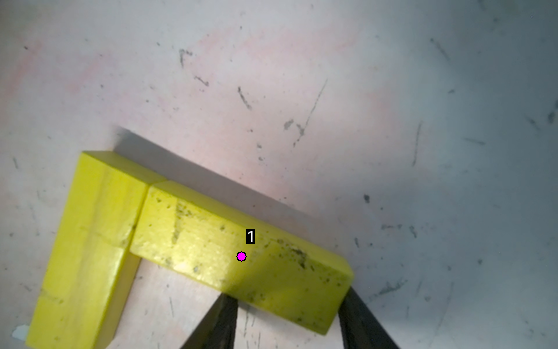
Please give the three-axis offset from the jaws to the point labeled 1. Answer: Left by 1.7 cm; up by 2.4 cm; back by 0.2 cm.
